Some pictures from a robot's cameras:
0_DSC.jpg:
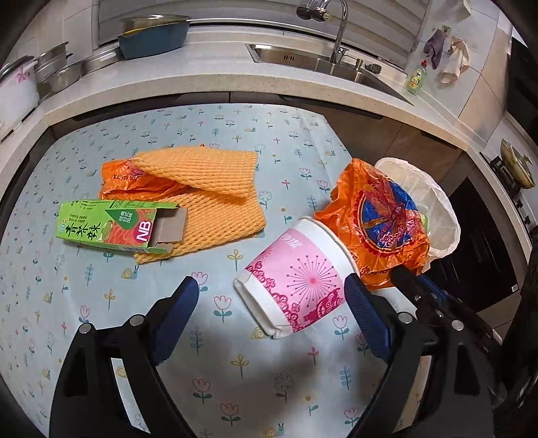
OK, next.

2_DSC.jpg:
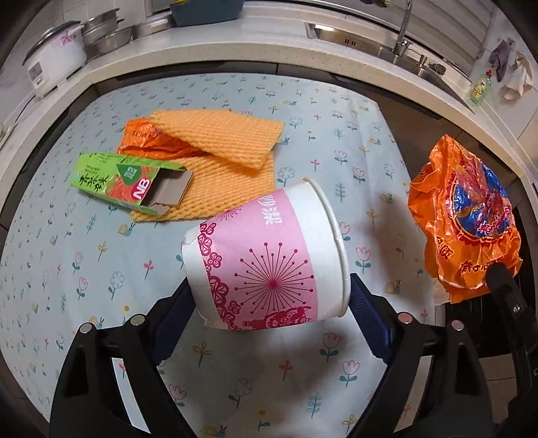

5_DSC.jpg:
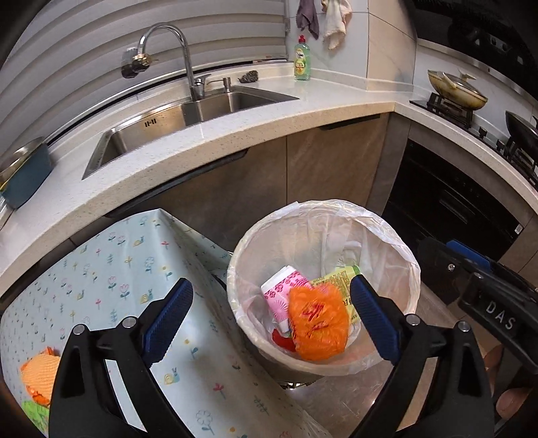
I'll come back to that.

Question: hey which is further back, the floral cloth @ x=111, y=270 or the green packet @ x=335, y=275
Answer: the green packet

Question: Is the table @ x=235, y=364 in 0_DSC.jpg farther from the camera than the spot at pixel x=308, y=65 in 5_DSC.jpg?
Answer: nope

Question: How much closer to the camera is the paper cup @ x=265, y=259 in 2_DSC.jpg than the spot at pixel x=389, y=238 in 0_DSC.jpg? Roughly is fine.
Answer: 6 cm

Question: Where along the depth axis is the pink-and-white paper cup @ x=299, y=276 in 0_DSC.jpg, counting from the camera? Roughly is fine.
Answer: ~13 cm

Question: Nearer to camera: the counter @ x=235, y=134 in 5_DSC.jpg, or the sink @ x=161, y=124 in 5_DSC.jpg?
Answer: the counter

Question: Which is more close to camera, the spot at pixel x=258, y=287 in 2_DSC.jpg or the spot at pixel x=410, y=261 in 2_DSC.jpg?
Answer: the spot at pixel x=258, y=287 in 2_DSC.jpg

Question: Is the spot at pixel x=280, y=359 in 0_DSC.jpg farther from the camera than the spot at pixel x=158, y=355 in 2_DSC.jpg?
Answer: yep

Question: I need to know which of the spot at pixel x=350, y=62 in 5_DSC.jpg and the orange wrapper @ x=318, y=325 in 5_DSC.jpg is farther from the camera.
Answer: the spot at pixel x=350, y=62 in 5_DSC.jpg

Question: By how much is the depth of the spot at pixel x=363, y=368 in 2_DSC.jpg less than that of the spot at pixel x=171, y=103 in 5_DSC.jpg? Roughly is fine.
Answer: 53 cm

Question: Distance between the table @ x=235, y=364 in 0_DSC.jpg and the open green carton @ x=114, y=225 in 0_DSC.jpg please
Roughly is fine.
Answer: ~17 cm

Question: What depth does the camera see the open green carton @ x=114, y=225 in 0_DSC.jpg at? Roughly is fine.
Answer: ~16 cm

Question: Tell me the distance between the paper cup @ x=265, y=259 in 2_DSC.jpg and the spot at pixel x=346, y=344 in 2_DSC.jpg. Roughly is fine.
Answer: ~11 cm

